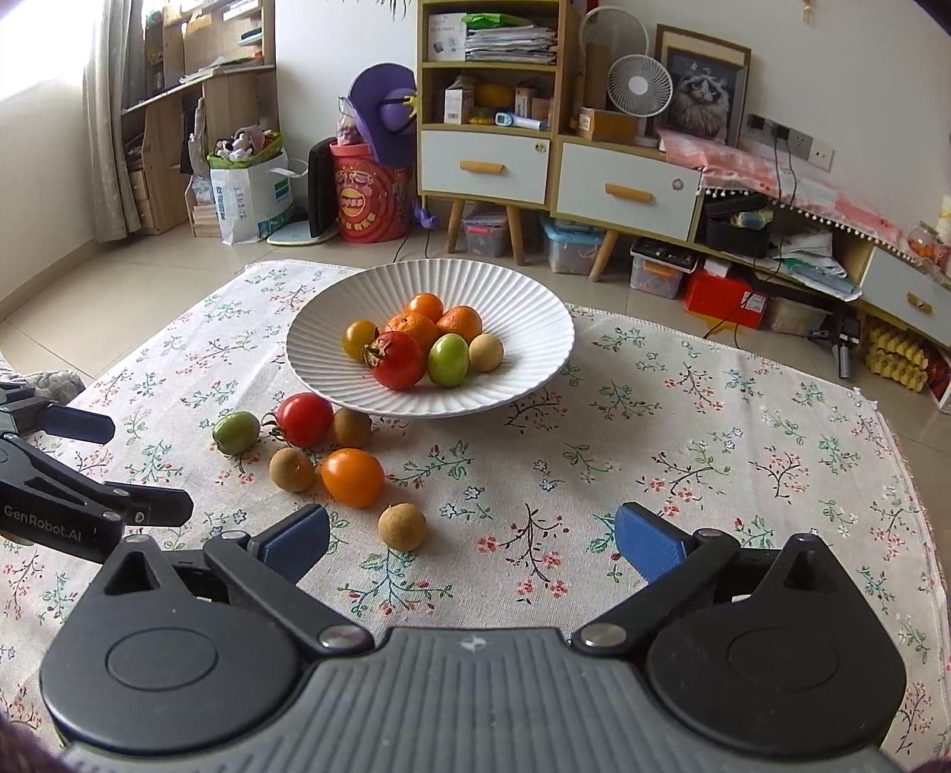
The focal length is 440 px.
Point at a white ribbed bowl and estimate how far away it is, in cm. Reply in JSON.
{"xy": [523, 316], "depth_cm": 34.7}
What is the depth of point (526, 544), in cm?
23.2
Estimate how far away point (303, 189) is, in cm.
149.2
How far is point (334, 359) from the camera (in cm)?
30.9
